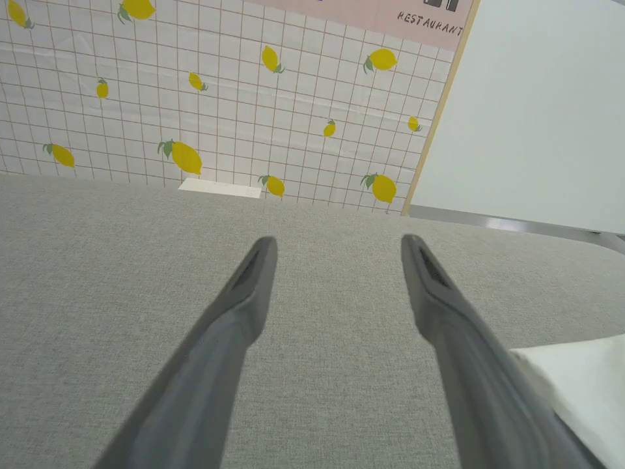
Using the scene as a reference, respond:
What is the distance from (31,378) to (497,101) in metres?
1.26

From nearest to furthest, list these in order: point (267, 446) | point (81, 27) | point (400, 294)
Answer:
point (267, 446) → point (400, 294) → point (81, 27)

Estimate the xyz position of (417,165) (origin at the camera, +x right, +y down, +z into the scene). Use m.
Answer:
(0.325, -0.213, 0.965)

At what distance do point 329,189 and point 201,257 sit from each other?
2.342 feet

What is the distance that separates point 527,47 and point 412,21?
18.39 inches

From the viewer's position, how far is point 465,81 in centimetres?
98.3

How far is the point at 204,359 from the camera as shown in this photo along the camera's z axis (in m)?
0.07

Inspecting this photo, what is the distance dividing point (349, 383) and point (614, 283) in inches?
17.87

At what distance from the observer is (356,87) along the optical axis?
0.84 metres

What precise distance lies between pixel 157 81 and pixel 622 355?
3.361 feet

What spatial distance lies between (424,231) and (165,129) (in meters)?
0.77

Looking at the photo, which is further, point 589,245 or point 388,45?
point 388,45

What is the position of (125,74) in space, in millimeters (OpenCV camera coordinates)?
(-478, -409, 808)

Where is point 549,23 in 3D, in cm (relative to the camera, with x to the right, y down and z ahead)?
(72.9, -64.8, 89.5)

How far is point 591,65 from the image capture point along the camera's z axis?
3.152 feet

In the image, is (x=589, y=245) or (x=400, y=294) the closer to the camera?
(x=400, y=294)

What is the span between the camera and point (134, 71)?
2.641 ft

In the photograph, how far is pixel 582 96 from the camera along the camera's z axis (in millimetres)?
1016

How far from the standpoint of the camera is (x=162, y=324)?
0.841 ft

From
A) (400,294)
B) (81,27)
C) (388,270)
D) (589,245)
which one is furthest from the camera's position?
(81,27)

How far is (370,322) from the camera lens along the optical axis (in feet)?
0.94

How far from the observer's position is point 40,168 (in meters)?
0.94

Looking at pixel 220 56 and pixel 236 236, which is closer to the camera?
pixel 236 236
